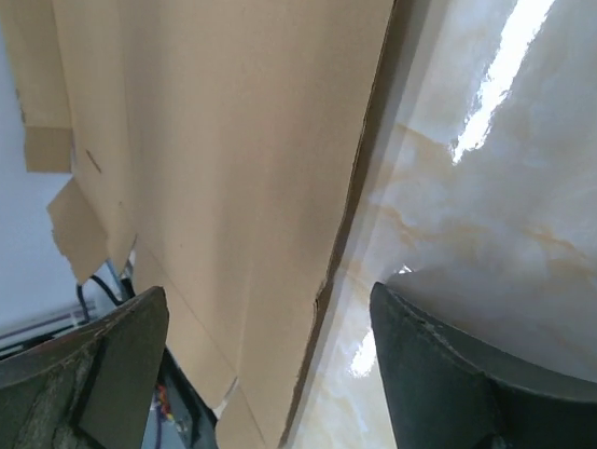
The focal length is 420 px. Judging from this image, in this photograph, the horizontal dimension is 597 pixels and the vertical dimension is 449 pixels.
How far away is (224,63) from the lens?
0.199 metres

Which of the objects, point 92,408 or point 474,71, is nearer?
point 92,408

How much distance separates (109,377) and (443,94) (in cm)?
10.8

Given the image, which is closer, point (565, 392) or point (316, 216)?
point (565, 392)

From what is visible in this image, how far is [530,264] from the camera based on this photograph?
10.5cm

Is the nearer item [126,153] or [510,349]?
[510,349]

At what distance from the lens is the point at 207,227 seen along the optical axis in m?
0.265

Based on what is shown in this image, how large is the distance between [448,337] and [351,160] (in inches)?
2.65

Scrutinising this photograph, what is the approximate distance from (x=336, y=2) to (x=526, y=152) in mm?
75

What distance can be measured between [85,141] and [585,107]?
20.81 inches

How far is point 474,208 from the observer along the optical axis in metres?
0.114

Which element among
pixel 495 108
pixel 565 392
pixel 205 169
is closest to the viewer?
pixel 565 392

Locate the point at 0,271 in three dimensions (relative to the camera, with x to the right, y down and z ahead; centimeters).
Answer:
(-45.9, 7.2, 62.4)

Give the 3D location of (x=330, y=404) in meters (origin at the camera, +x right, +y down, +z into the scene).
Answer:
(0.015, 0.085, 0.198)

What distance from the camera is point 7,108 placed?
50.2 centimetres

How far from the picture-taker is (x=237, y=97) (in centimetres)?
19.7

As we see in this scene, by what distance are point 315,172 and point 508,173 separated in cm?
7.5

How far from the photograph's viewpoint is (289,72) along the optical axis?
16.3 cm

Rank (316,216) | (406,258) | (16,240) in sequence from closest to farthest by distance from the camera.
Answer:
(406,258) < (316,216) < (16,240)

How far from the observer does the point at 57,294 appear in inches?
28.07

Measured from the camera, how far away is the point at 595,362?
3.89 inches

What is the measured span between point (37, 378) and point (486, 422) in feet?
0.250

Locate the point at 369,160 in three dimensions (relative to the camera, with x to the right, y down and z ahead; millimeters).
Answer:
(23, -21, 141)
